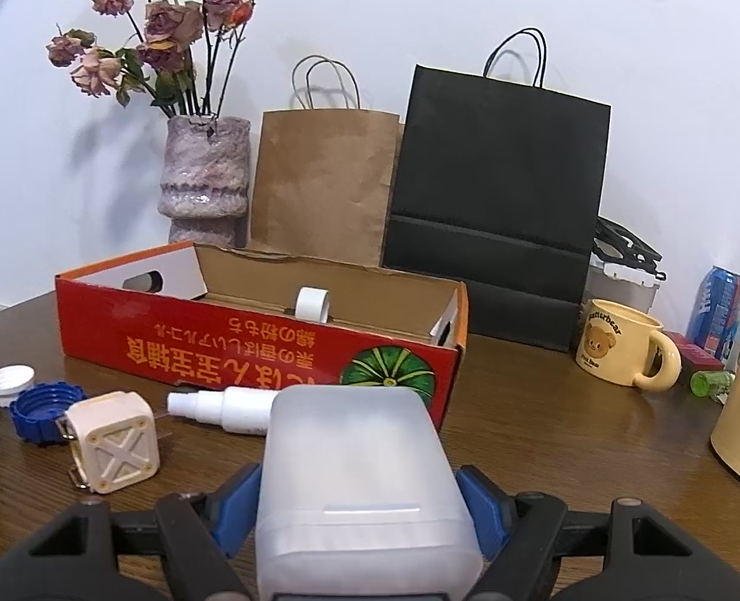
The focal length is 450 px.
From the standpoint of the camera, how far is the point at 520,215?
0.52m

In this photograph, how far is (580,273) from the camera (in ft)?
1.69

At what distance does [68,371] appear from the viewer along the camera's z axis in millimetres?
304

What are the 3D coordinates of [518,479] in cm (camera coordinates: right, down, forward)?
(9.6, 11.1, 25.7)

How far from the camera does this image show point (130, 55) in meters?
0.55

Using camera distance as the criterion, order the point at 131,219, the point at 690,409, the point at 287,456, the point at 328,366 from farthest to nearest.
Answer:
the point at 131,219, the point at 690,409, the point at 328,366, the point at 287,456

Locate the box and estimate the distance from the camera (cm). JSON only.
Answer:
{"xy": [264, 348], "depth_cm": 28.3}

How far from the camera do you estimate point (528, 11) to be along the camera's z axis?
0.55 metres

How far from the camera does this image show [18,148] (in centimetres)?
75.4

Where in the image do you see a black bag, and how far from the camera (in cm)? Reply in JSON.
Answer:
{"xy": [499, 209], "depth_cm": 52.5}

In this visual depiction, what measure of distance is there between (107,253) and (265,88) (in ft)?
1.43

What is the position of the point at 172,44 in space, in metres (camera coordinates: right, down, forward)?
(-0.240, -0.331, 0.457)

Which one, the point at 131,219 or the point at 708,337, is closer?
the point at 708,337

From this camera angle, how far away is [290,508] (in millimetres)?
93

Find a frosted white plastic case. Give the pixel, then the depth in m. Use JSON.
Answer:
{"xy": [360, 474], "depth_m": 0.108}

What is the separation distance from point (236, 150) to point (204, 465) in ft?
1.59

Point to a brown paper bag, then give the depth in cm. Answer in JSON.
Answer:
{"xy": [324, 185], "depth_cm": 60.1}

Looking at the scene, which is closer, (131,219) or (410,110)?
(410,110)

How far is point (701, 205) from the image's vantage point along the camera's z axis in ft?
1.85

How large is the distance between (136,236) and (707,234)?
0.99 metres

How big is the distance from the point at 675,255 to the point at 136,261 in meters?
0.74

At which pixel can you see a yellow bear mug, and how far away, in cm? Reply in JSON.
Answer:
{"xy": [623, 351], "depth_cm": 44.2}
